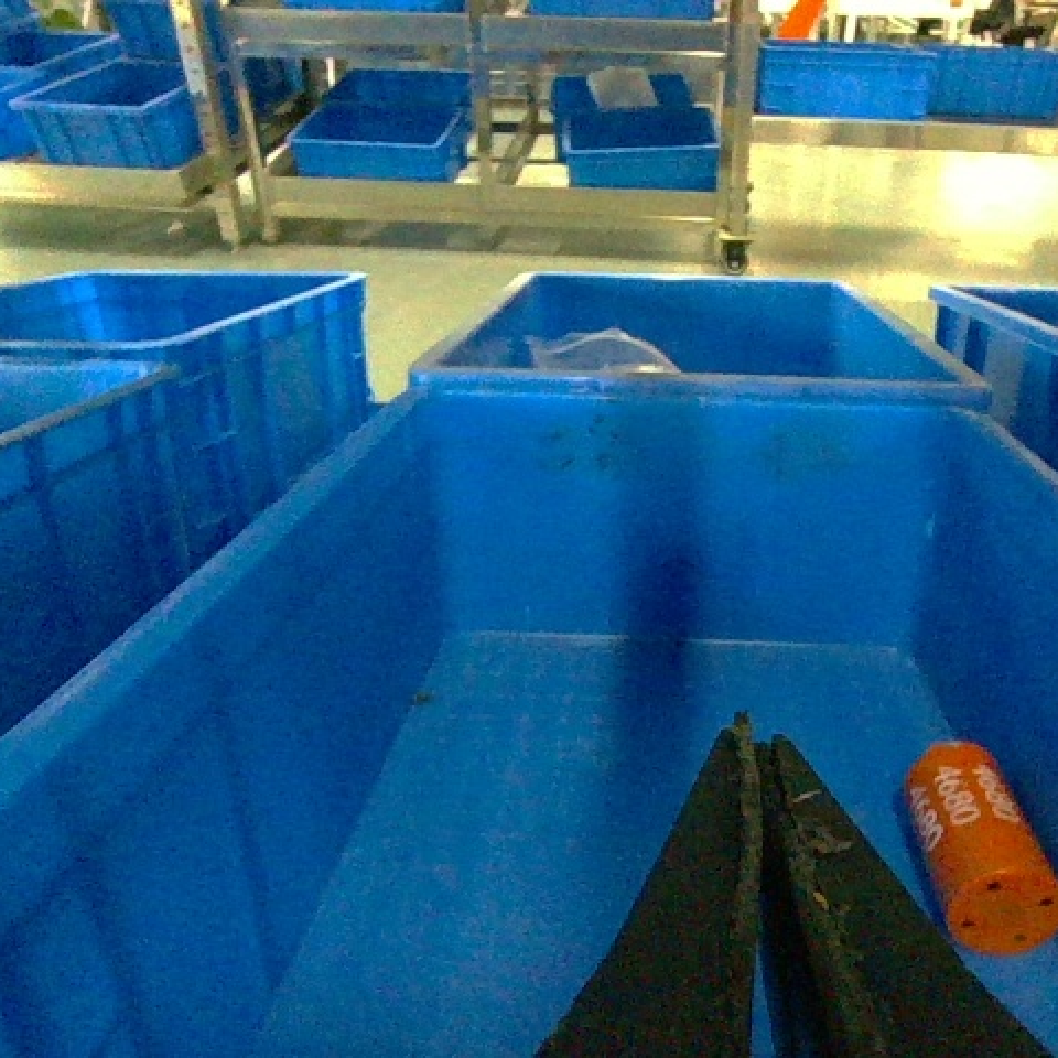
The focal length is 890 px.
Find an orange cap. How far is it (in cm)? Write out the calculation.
Pixel: (1003, 898)
Edges: (927, 752), (1026, 949)
Apparent size = √((1026 - 927)² + (949 - 752)²) = 220 px
True size ≈ 8.6 cm
Distance from the camera = focal length · true size / apparent size = 890 · 8.6 / 220 = 34.8 cm
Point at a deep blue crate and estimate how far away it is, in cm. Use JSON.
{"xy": [263, 347], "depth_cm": 70.3}
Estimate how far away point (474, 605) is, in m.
0.542
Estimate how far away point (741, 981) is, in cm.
6.2
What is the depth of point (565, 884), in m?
0.380
